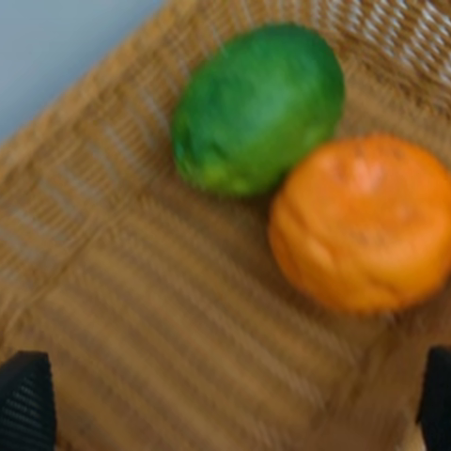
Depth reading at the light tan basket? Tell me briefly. 24.8 cm, roughly.
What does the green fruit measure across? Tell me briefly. Just about 5.5 cm.
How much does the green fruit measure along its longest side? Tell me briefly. My estimate is 7.9 cm.
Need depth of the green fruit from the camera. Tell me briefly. Around 21.2 cm.
